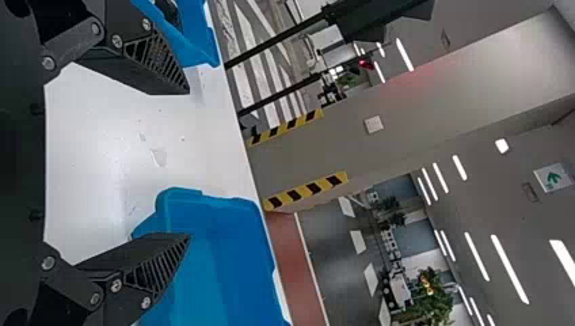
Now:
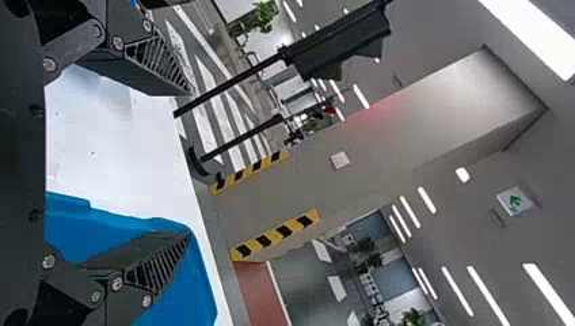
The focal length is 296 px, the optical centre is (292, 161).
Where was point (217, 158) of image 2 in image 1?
[254, 113]
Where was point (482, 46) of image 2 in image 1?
[550, 7]
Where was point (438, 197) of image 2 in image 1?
[472, 166]
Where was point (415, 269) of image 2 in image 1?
[437, 231]
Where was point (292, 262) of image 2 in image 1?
[318, 215]
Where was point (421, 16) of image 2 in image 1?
out of view
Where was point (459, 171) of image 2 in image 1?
[498, 142]
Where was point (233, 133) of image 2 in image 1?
[270, 90]
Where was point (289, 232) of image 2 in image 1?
[318, 190]
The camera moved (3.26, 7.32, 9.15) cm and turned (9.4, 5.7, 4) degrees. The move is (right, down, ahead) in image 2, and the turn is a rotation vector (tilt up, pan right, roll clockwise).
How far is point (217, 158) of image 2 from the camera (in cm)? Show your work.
Match in image 1: (254, 113)
Lens distortion: small
With the camera's turn undone = (254, 113) rotated by (-9.4, -5.7, -4) degrees = (223, 165)
Shift in y = 165 - 158 = 7 px, too small to triangulate
Depth ≈ 328.0 cm
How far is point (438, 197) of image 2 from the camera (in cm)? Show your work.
Match in image 1: (472, 166)
Lens distortion: small
With the camera's turn undone = (472, 166) rotated by (-9.4, -5.7, -4) degrees = (437, 202)
Shift in y = 202 - 197 = 5 px, too small to triangulate
Depth ≈ 534.7 cm
